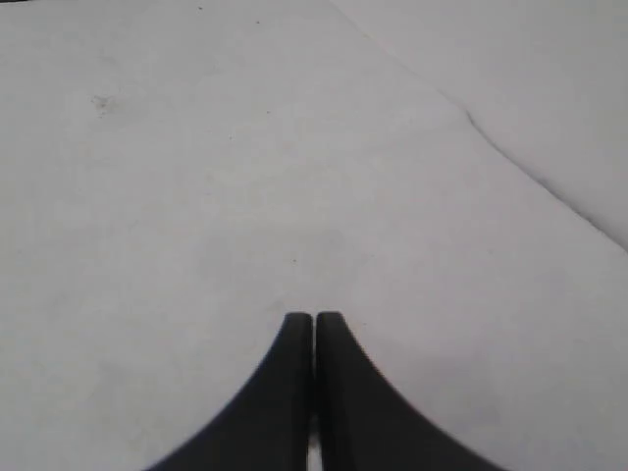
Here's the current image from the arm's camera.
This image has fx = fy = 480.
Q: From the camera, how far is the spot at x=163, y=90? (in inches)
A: Somewhere near 13.7 inches.
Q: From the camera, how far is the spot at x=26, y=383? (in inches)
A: Somewhere near 7.8 inches.
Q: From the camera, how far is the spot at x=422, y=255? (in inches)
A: Somewhere near 10.6 inches.
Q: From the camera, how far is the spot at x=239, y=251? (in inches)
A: Somewhere near 10.1 inches.
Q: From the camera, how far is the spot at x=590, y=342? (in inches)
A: Somewhere near 9.4 inches.
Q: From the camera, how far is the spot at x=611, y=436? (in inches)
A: Somewhere near 8.2 inches.
